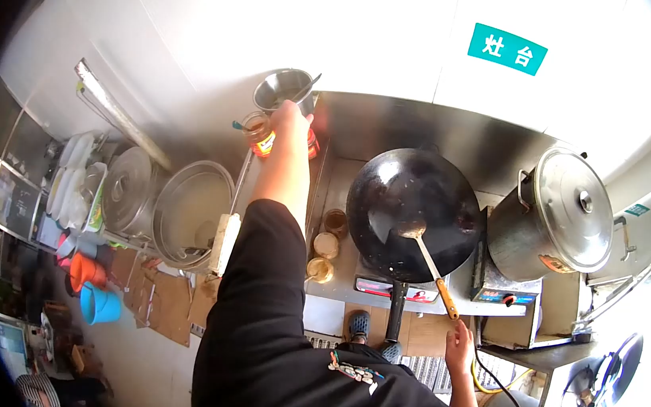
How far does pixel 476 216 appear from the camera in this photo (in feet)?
2.024

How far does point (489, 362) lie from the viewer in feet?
3.169

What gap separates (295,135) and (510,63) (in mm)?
531

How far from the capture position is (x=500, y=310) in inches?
28.92

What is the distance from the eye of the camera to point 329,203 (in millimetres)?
951

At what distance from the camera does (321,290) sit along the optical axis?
2.706ft

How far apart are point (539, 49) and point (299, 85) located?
62.0cm

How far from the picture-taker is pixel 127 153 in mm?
911

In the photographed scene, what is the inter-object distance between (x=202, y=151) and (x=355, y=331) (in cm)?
110.5

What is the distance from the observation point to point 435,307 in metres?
0.713

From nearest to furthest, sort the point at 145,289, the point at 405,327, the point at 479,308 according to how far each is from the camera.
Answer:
1. the point at 479,308
2. the point at 405,327
3. the point at 145,289

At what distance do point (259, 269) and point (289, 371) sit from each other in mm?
108

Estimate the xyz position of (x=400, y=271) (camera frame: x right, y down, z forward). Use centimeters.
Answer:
(19.6, 17.9, 61.6)

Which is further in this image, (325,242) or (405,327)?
(405,327)

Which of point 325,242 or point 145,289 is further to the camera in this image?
point 145,289

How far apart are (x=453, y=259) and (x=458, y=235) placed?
2.66 inches

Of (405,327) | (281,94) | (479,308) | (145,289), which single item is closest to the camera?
(281,94)

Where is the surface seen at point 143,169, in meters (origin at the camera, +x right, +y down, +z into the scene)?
(-0.801, -0.150, 0.858)

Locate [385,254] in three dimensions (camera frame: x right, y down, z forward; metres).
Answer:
(0.163, 0.140, 0.649)

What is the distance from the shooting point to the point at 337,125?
3.298 feet

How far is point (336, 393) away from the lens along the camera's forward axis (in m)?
0.177

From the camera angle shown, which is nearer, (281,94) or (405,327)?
(281,94)

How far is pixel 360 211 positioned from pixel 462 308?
0.559m
